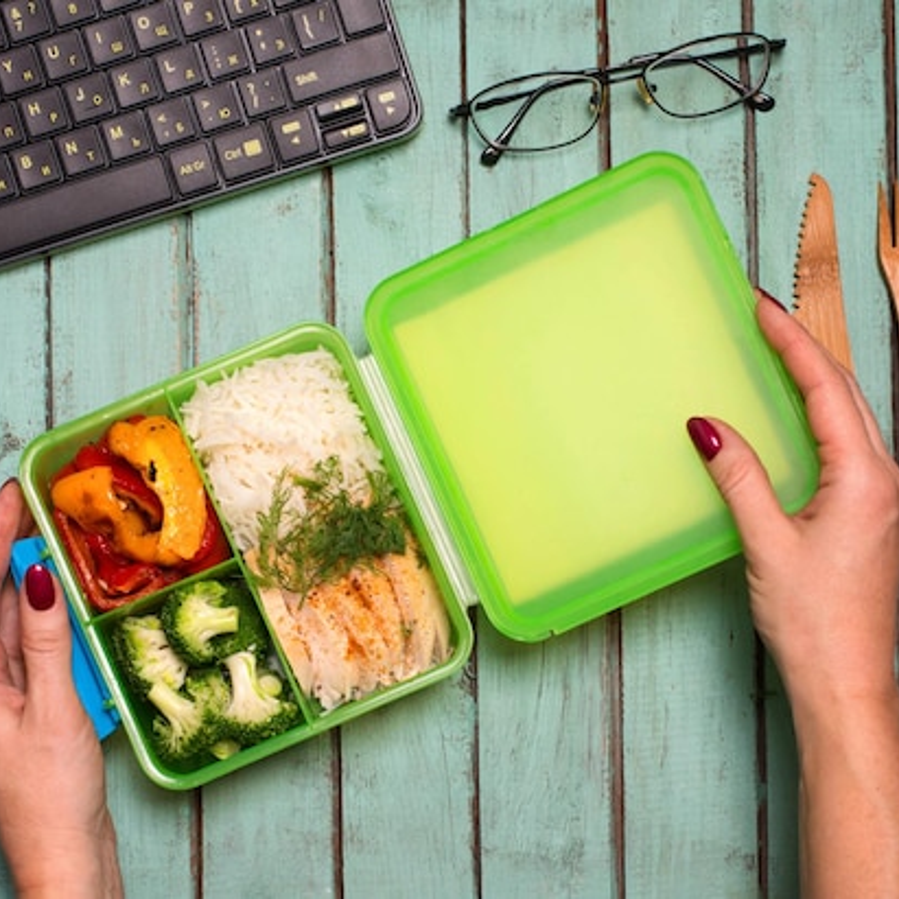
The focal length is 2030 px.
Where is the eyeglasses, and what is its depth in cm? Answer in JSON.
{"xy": [587, 92], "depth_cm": 80.7}
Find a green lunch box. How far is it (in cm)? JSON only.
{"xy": [519, 423], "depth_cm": 77.8}
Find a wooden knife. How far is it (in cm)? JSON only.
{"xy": [821, 274], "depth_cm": 79.7}
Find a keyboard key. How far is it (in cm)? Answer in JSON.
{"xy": [55, 215], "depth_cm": 79.0}
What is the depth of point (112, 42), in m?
0.784
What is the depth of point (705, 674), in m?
0.805
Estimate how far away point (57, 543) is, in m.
0.772
